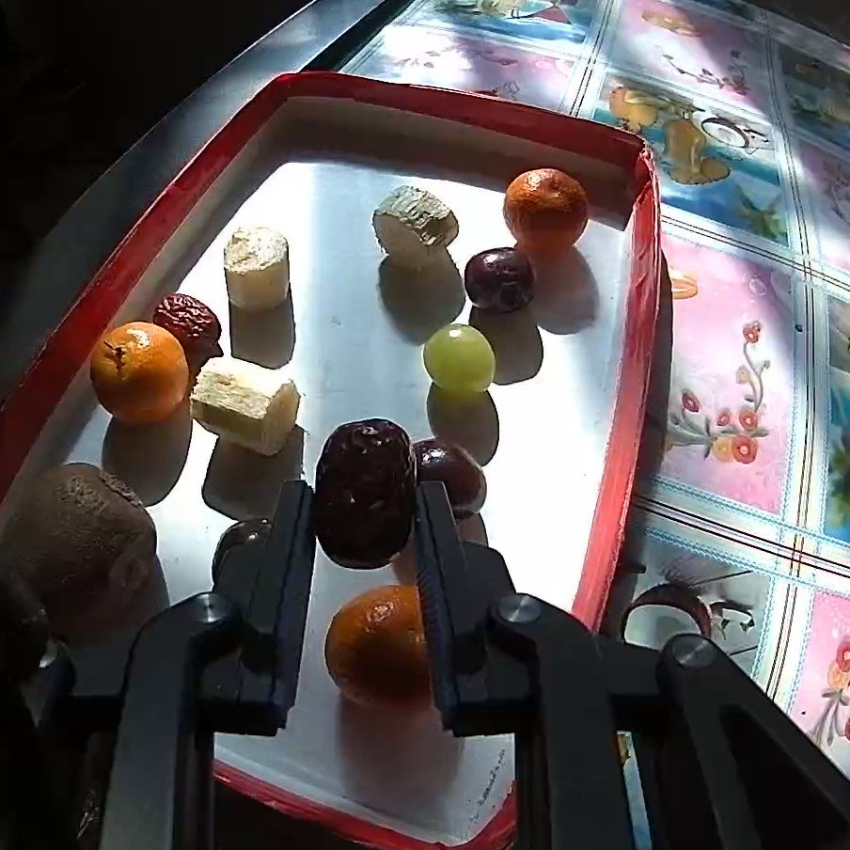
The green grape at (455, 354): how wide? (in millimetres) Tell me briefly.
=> The width across the green grape at (455, 354) works out to 24mm.
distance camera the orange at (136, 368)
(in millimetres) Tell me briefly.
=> Relative to the camera, the orange at (136, 368) sits at a depth of 185mm.
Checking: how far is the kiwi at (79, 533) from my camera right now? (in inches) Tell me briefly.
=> In this image, the depth of the kiwi at (79, 533) is roughly 5.7in.
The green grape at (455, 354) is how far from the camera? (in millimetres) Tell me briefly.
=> The depth of the green grape at (455, 354) is 191mm.
